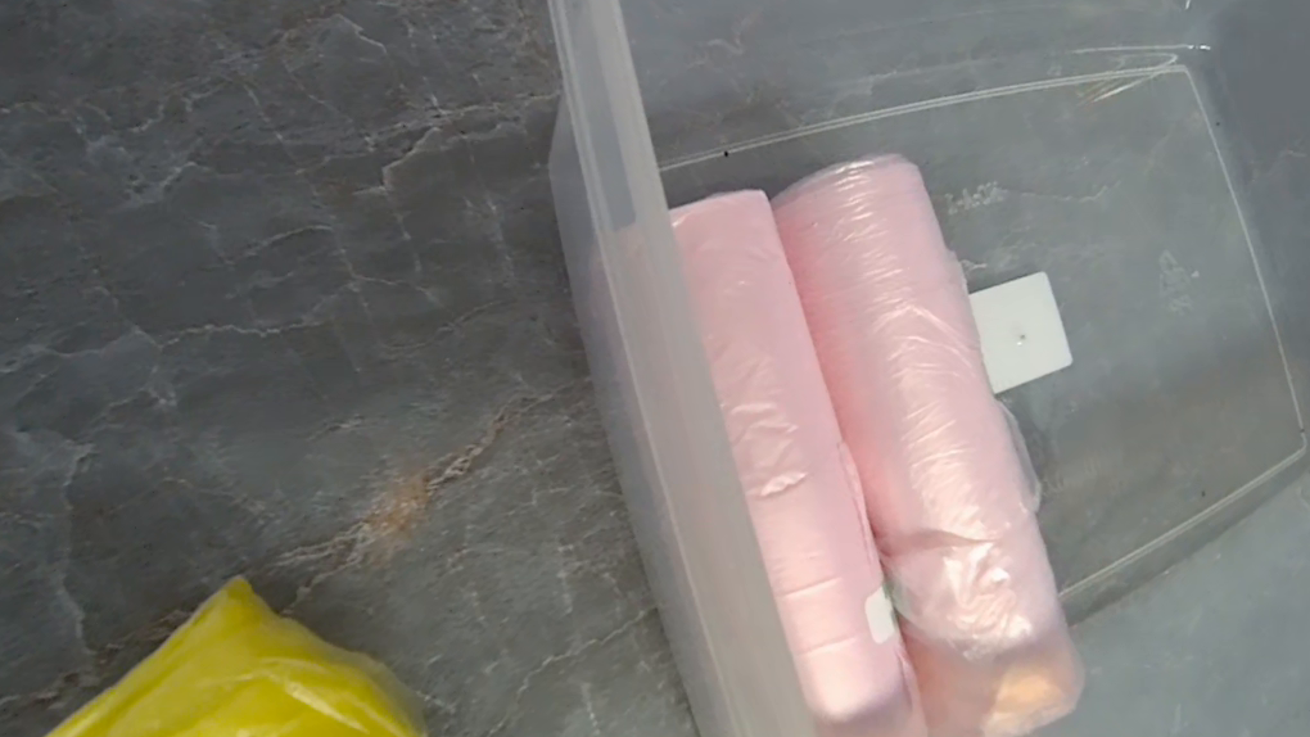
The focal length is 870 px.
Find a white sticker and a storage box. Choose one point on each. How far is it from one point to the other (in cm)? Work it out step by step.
White sticker: pixel (1025, 344), depth ≈ 28.1 cm
Storage box: pixel (1205, 67), depth ≈ 33.5 cm
Gap in the image plane ≈ 13.2 cm
Depth gap = 33.5 - 28.1 = 5.4 cm
Distance = sqrt(gap in the image plane^2 + depth gap^2) = sqrt(13.2^2 + 5.4^2) = 14.3 cm
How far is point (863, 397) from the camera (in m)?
0.201
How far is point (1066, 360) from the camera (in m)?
0.288
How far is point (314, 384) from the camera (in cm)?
19.8
